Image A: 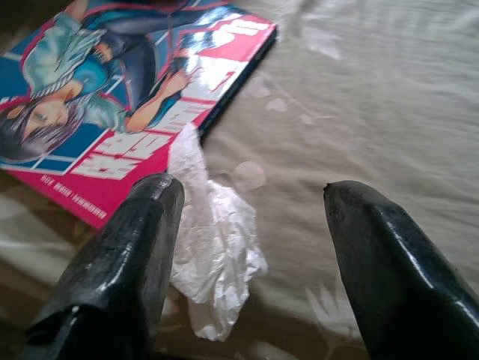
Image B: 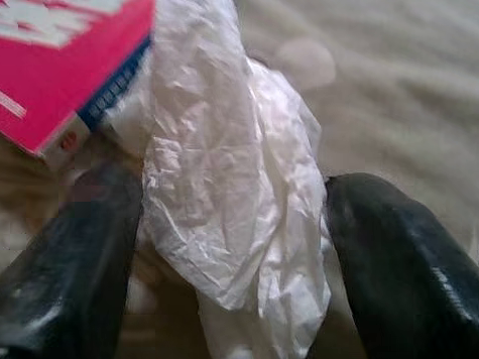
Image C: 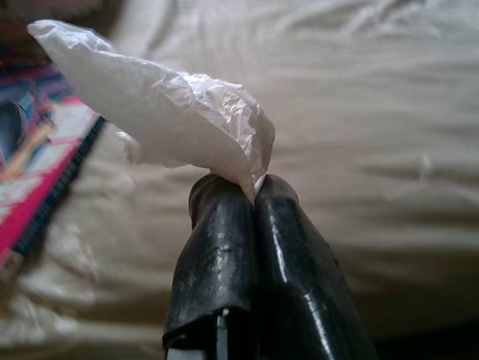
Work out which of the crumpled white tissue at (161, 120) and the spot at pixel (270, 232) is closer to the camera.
That would be the spot at pixel (270, 232).
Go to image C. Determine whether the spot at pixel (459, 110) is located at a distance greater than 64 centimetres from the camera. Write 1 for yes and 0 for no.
0
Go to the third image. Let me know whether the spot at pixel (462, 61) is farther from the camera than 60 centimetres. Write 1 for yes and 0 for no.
0
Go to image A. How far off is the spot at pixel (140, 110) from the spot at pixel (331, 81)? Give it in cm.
~15.2 centimetres
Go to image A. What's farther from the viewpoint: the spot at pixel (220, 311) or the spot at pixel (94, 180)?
The spot at pixel (94, 180), I'd say.
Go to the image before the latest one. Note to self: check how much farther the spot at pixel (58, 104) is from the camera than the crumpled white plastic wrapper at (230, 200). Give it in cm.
Depth difference is 2.4 centimetres.
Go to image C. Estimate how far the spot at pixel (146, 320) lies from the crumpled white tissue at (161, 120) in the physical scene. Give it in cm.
It comes to 16.2 centimetres.
